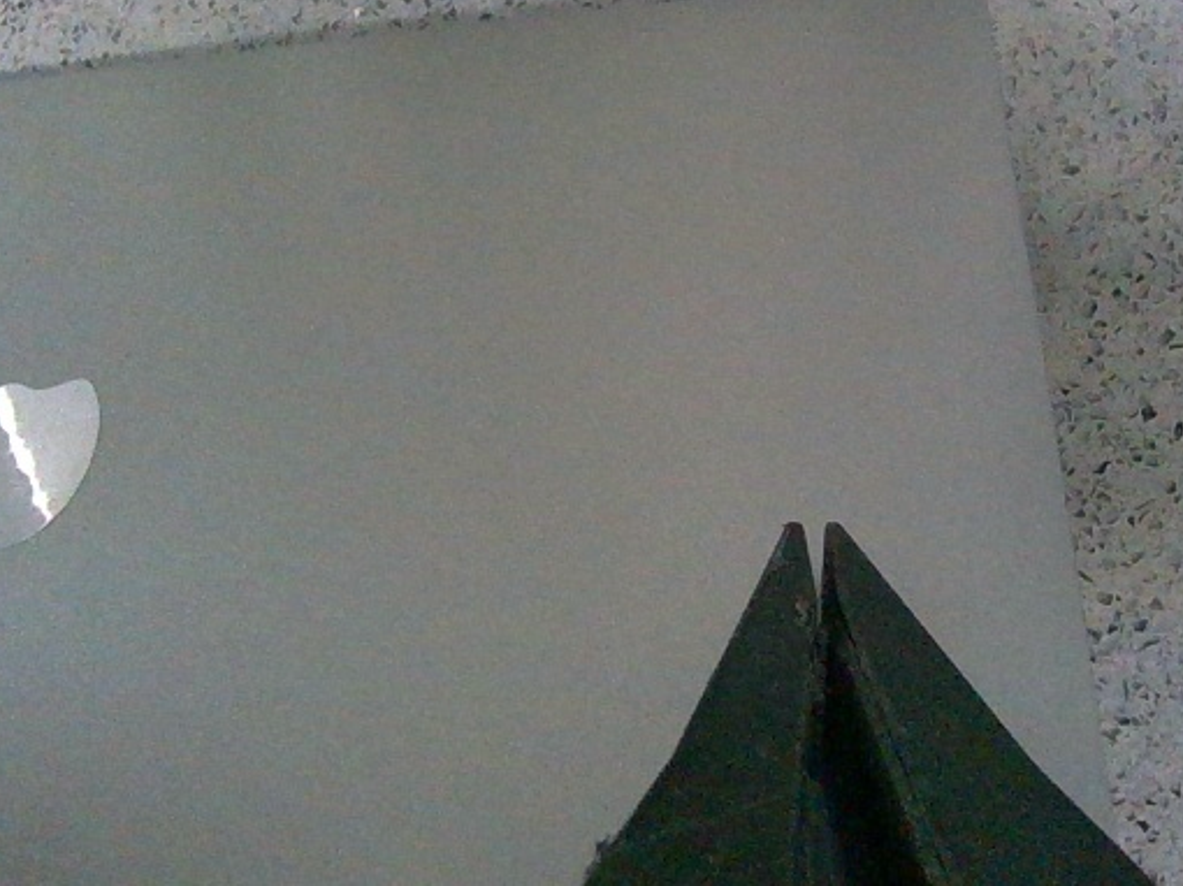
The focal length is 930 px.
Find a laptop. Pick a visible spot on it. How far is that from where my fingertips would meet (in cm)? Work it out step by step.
Where the fingertips would meet: at (785, 547), depth ≈ 10.0 cm
Laptop: at (476, 330), depth ≈ 18.7 cm
Ahead = object depth - fingertip depth = 18.7 - 10.0 = 8.7 cm
Right of the fingertips ≈ -5.6 cm
Down from the fingertips ≈ -2.5 cm
Straight-line distance = sqrt(ahead^2 + right^2 + down^2) = sqrt(8.7^2 + (-5.6)^2 + (-2.5)^2) = 10.6 cm
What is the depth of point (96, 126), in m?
0.216
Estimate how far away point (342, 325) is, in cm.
19.3
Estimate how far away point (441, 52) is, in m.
0.200
